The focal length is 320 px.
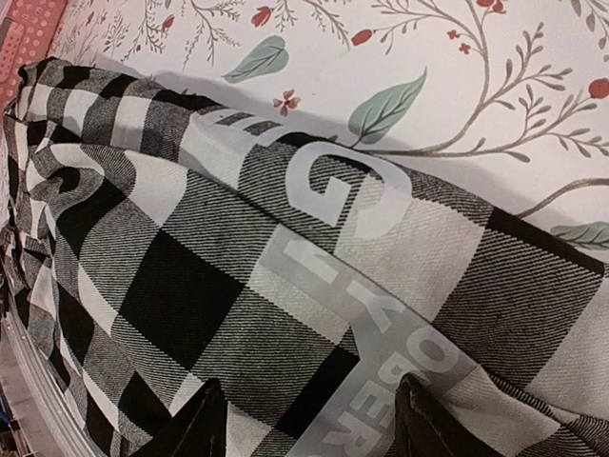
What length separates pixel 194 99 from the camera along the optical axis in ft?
0.407

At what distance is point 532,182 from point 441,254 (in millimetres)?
37

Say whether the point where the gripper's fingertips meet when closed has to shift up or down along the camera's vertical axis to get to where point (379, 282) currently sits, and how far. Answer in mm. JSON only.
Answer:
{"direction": "up", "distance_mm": 37}

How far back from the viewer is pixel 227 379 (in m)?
0.096

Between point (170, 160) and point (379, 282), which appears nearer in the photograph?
point (379, 282)

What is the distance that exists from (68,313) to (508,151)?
0.219 meters

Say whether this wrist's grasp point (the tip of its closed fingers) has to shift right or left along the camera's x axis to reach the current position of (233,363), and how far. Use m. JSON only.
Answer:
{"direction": "left", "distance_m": 0.025}

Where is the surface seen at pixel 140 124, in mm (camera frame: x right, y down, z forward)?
(-76, -47, 131)

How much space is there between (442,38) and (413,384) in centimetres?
11.0

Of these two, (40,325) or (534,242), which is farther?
(40,325)

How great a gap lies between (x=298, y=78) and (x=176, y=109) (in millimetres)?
50

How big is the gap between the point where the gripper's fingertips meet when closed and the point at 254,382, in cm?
1.8

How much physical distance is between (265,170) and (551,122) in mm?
89

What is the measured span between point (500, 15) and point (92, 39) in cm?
30.9

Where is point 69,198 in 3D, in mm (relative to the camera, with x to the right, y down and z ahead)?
(-121, -14, 135)

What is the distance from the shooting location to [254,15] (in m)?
0.127

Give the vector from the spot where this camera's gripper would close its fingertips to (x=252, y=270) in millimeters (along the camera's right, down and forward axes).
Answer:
(-18, -39, 4)

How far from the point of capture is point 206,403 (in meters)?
0.077

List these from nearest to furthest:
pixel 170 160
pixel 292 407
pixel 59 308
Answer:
1. pixel 292 407
2. pixel 170 160
3. pixel 59 308

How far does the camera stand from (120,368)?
0.131 m

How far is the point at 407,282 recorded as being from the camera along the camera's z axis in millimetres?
84

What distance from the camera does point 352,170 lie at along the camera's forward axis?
3.34 inches

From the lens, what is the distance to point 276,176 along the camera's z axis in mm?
92

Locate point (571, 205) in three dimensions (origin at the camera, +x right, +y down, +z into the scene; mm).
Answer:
(77, -6, 73)

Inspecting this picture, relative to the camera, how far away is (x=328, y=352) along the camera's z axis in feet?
0.298

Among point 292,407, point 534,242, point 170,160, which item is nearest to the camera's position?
point 534,242
